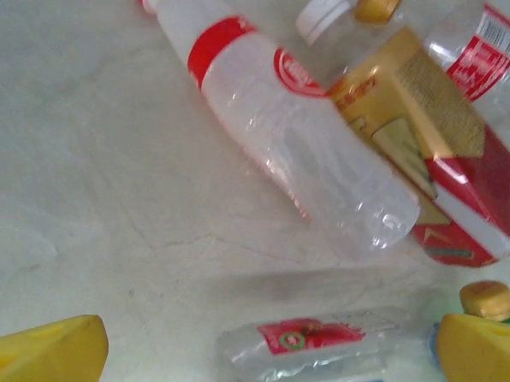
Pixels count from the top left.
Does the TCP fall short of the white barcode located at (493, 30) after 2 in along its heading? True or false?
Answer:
true
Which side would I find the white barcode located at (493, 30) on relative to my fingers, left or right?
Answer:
right
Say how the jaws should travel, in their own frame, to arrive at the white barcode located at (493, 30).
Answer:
right by 5.2 in, up by 3.1 in and forward by 6.0 in
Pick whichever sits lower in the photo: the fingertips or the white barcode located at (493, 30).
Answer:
the fingertips
